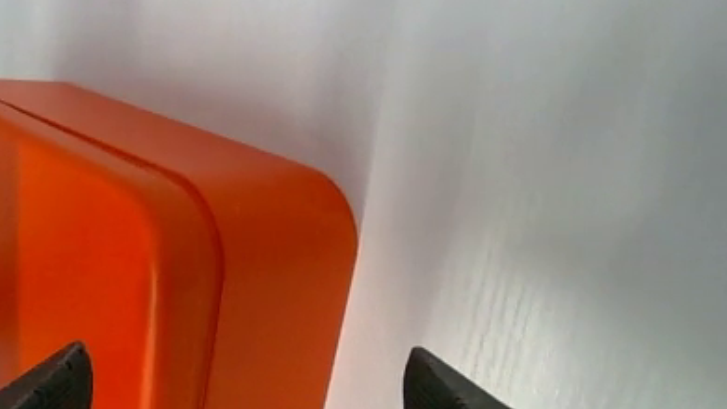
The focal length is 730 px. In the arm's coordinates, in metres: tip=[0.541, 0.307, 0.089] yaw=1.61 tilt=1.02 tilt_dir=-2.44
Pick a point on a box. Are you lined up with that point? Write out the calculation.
Box: at (127, 369)
Where the gripper would land if lowered vertically: (418, 320)
Error right in the picture ~ -0.039 m
Error up in the picture ~ -0.008 m
Picture right, in the arm's axes = (cos(yaw), sin(yaw)) = (cos(1.61), sin(1.61)) = (-0.039, 0.999)
Picture up, in the arm's axes = (-sin(yaw), cos(yaw)) = (-0.999, -0.039)
Move = error right * picture right + error up * picture up = -0.039 * (-0.039, 0.999) + (-0.008) * (-0.999, -0.039) = (0.010, -0.039) m
Goal = tip + move = (0.541, 0.307) + (0.010, -0.039) = (0.551, 0.268) m
Length of the move = sqrt(0.010**2 + (-0.039)**2) = 0.040 m
Lined up (within 0.02 m)? 0.040 >= 0.02, so no
